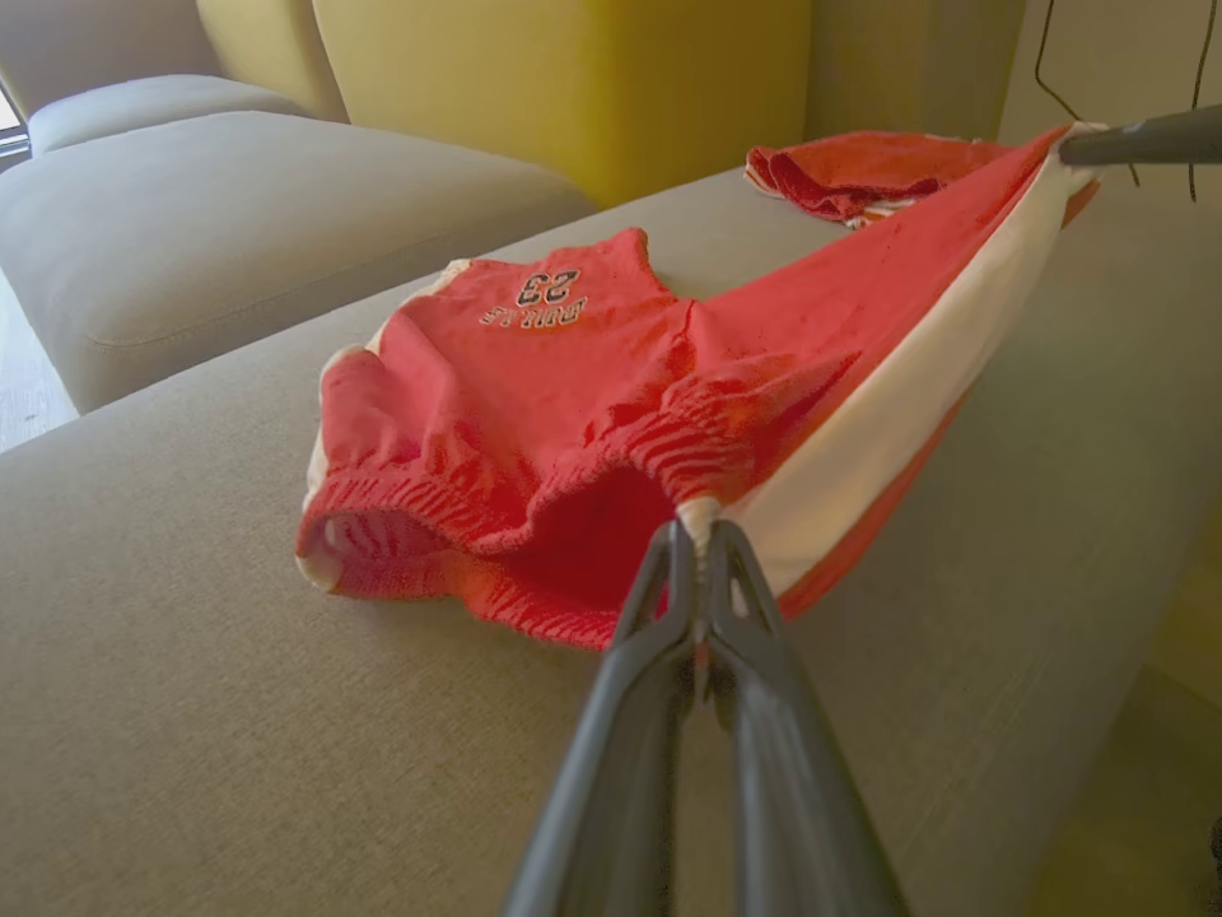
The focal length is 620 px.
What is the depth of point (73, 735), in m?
0.189
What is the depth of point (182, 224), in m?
0.654
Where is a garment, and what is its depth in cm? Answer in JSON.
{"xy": [564, 409], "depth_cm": 27.7}
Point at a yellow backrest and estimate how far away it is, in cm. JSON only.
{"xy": [621, 91], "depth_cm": 73.7}
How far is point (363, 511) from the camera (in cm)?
18.6
